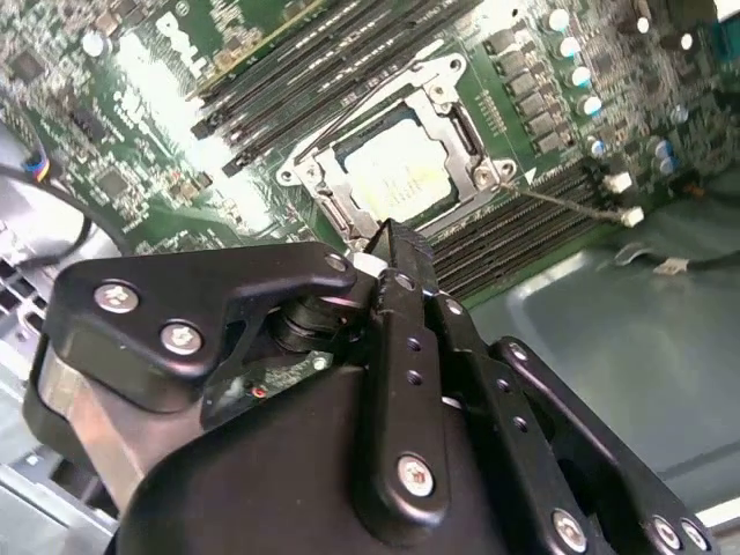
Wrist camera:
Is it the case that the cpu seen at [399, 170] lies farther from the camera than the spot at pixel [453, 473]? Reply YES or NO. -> YES.
